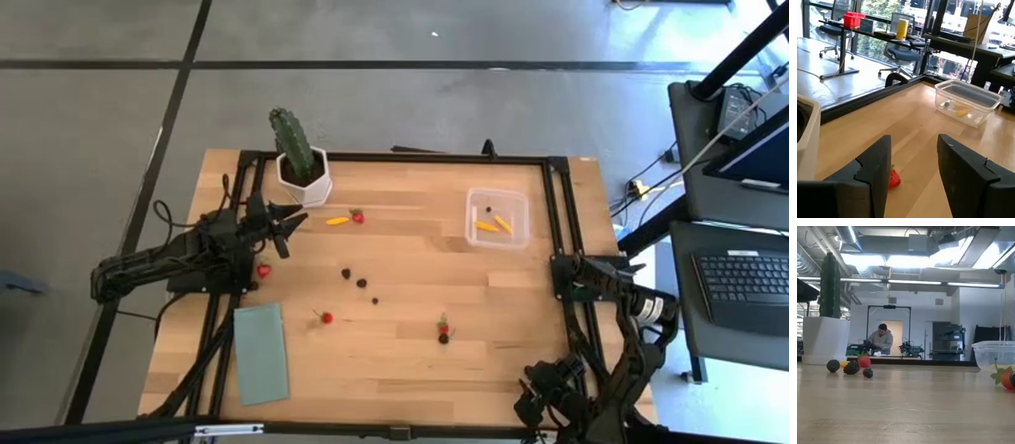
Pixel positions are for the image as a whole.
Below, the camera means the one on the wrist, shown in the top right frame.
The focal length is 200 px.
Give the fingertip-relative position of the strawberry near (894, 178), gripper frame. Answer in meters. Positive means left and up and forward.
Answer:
0.01, -0.14, 0.15
